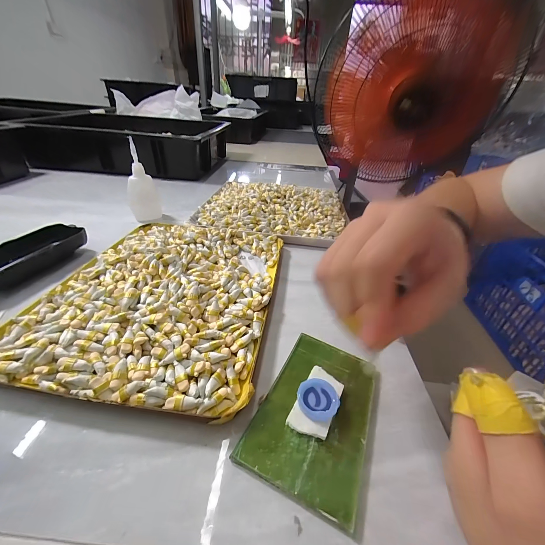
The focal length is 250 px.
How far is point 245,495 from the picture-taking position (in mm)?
134

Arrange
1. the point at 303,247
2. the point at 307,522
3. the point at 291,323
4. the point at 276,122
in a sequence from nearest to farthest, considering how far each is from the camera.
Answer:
the point at 307,522, the point at 291,323, the point at 303,247, the point at 276,122

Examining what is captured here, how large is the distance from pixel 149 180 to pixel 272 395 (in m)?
0.351

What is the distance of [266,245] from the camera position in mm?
331

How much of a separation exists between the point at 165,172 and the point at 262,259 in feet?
1.330

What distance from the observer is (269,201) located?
424 mm

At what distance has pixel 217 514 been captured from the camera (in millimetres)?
127

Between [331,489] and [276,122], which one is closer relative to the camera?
[331,489]

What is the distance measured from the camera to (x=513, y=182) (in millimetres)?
253

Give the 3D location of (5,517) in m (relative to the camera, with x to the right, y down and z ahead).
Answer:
(-0.128, 0.117, 0.122)

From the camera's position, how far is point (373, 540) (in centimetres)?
12.3

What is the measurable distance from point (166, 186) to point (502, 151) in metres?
1.916

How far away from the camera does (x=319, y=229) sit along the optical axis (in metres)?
0.368

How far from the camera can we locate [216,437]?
0.156m

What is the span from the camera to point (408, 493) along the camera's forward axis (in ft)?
0.454

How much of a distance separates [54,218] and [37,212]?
40 millimetres

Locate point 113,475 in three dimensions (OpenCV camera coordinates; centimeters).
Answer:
(-8.6, 11.0, 13.8)

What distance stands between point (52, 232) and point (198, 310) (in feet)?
0.776

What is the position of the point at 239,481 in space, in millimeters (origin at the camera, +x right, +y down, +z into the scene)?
(-18, 113, 139)

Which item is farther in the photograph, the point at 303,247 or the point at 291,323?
the point at 303,247

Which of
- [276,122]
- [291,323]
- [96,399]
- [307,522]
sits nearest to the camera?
[307,522]

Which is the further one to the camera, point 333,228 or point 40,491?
point 333,228

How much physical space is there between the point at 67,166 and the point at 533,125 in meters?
2.157
